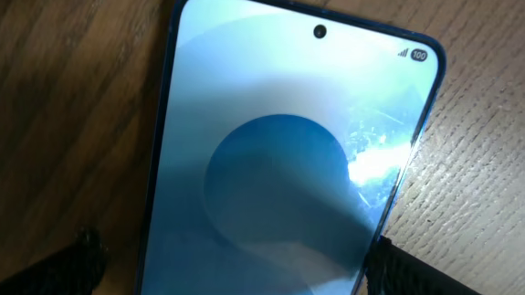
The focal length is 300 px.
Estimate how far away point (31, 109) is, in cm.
8.5
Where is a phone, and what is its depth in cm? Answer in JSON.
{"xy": [300, 84], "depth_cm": 8.6}
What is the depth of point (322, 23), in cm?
8.3
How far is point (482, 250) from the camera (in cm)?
11.3
